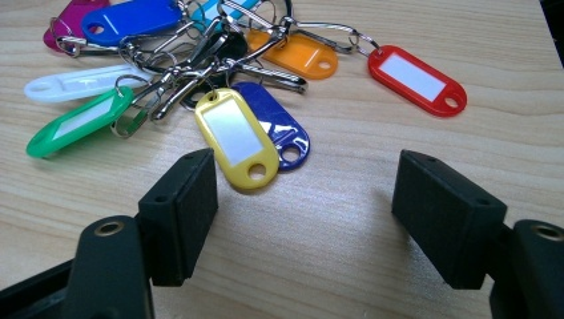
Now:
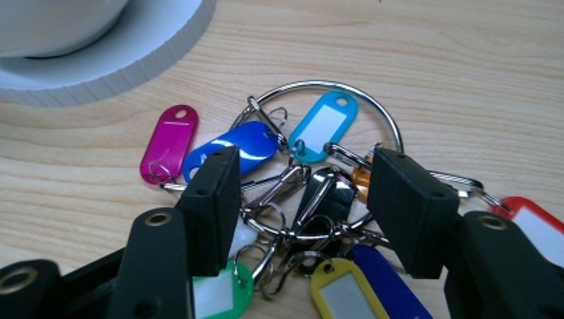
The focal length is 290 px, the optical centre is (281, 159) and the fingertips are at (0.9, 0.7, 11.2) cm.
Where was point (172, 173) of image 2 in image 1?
[74, 32]
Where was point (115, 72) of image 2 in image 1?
out of view
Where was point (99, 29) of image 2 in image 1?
out of view
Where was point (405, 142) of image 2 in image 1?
[295, 5]
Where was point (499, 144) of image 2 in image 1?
[383, 19]
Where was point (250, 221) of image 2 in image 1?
[146, 68]
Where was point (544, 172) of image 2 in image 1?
[417, 35]
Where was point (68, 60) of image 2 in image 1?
out of view
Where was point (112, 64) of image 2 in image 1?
out of view
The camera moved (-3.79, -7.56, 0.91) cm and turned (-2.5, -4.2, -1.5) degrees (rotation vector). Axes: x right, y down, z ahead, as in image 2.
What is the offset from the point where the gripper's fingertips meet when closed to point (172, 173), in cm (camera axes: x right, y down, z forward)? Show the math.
Match in image 1: (74, 32)
Lens distortion: small
Without the rotation = (74, 32) rotated by (2.5, 4.2, 1.5) degrees = (104, 18)
Shift in y = 18 - 173 = -155 px
Pixels from centre = 18 - 159 = -141 px
Depth = (focal length * move down - pixels from centre * move ahead) / shift = (290 * (-7.56) - (-141) * 0.91) / (-155) = (-2192.4 - (-128.31)) / (-155) = -2064.09 / (-155) = 13.3 cm
Right of the camera = (x - centre x) * depth / focal length = (172 - 281) * 13.3 / 290 = -5.0 cm
Down from the camera = (y - centre y) * depth / focal length = (173 - 159) * 13.3 / 290 = 0.6 cm
From the fingertips = (right, down, depth) - fingertips = (-5.0, 0.6, 13.3) - (0.9, 0.7, 11.2) = (-5.9, -0.1, 2.1) cm
Between the fingers? no
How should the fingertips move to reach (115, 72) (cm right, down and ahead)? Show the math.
Match in image 1: out of view, so can't triangulate
Depth ≈ 15.7 cm
Right of the camera = (x - centre x) * depth / focal length = (115 - 281) * 15.7 / 290 = -9.0 cm
Down from the camera = (y - centre y) * depth / focal length = (72 - 159) * 15.7 / 290 = -4.7 cm
From the fingertips = (right, down, depth) - fingertips = (-9.0, -4.7, 15.7) - (0.9, 0.7, 11.2) = (-9.9, -5.4, 4.5) cm
Between the fingers? no
